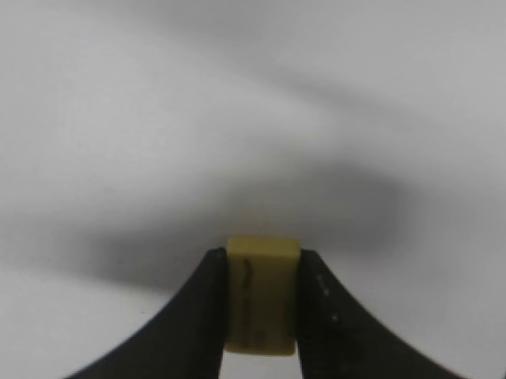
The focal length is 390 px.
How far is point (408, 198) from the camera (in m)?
0.119
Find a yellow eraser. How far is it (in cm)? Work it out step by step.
Pixel: (261, 296)
Edge pixels: (257, 355), (264, 236)
Span in the image = sqrt((264 - 257)**2 + (355 - 236)**2) = 119 px
Actual span ~ 3.3 cm
Depth = focal length * actual span / span in the image = 390 * 3.3 / 119 = 10.8 cm
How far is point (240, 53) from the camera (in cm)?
10.6
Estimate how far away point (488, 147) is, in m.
0.116
